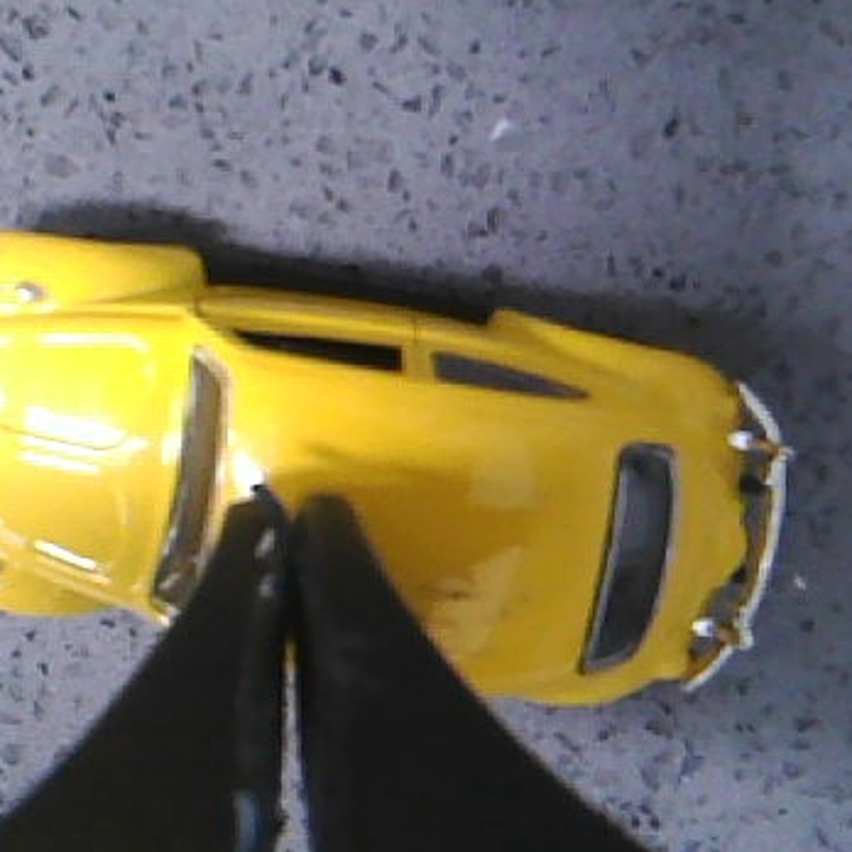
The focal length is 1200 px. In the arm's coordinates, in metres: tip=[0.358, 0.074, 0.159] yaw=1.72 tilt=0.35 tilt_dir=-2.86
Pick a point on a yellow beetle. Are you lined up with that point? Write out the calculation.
Yellow beetle: pixel (564, 490)
Spot straight below the gripper: (318, 490)
Offset right in the picture ~ 0.027 m
Offset up in the picture ~ 0.007 m
Picture right, in the arm's axes = (cos(yaw), sin(yaw)) = (cos(1.72), sin(1.72)) = (-0.149, 0.989)
Picture up, in the arm's axes = (-sin(yaw), cos(yaw)) = (-0.989, -0.149)
Move = offset right * picture right + offset up * picture up = 0.027 * (-0.149, 0.989) + 0.007 * (-0.989, -0.149) = (-0.011, 0.026) m
Goal = tip + move = (0.358, 0.074) + (-0.011, 0.026) = (0.347, 0.100) m
Distance to move = sqrt((-0.011)**2 + 0.026**2) = 0.028 m
Lined up (within 0.02 m)? 0.028 >= 0.02, so no
